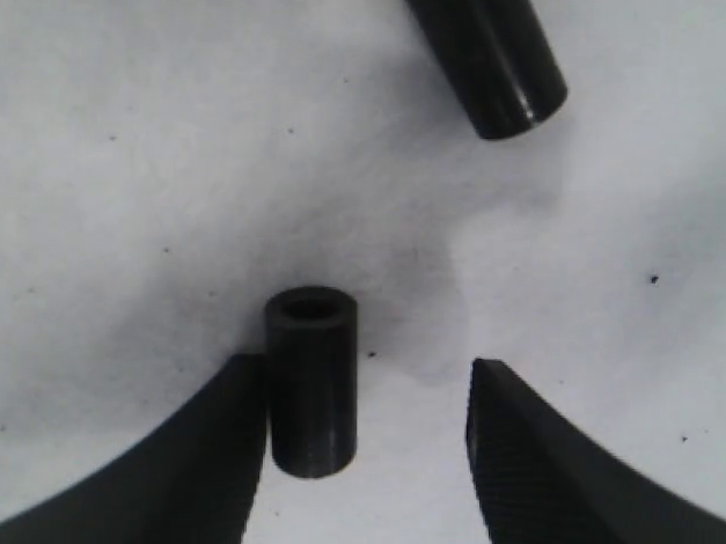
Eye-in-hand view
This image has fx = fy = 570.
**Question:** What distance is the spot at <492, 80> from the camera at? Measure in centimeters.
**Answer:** 10.1 centimeters

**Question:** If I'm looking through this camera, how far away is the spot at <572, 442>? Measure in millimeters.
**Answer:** 86 millimeters

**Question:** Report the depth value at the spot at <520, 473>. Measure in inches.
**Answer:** 3.5 inches

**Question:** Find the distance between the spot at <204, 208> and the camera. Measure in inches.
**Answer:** 4.1 inches

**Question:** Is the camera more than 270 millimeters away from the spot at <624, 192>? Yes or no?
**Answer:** no

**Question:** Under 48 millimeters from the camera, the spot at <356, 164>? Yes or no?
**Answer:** no

